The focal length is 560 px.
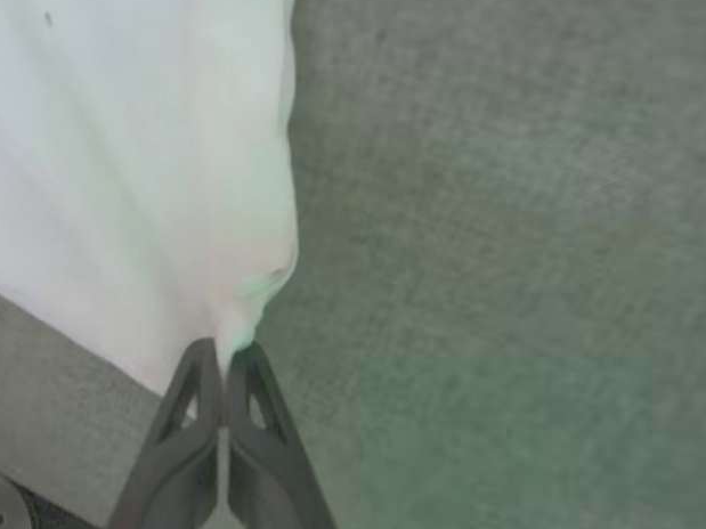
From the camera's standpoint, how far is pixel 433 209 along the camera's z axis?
0.113m

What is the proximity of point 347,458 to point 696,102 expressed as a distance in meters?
0.095

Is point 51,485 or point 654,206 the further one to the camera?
point 51,485

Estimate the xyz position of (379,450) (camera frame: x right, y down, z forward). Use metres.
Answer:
(0.005, 0.042, 0.131)

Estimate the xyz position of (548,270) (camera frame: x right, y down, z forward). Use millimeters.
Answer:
(35, 1, 116)

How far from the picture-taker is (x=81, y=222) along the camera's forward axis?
10.9cm

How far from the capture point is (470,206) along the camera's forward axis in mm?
113

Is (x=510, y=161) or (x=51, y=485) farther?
(x=51, y=485)

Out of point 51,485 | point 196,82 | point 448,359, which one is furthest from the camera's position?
point 51,485

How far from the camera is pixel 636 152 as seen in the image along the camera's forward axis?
0.358ft

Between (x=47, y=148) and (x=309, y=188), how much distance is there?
0.055 metres

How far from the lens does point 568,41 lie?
0.348ft

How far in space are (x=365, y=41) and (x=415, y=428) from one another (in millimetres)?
80

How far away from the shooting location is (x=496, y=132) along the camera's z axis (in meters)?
0.109

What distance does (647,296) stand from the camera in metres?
0.117

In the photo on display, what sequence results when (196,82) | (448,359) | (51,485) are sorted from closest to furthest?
(196,82)
(448,359)
(51,485)

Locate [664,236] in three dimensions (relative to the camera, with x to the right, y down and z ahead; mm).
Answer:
(53, -5, 113)

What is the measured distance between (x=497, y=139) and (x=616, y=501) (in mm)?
79

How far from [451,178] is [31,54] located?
86mm

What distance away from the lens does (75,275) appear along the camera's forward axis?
0.113 m

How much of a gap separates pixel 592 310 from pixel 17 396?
0.456 feet

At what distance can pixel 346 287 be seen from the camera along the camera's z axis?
119 mm

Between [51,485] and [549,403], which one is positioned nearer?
[549,403]
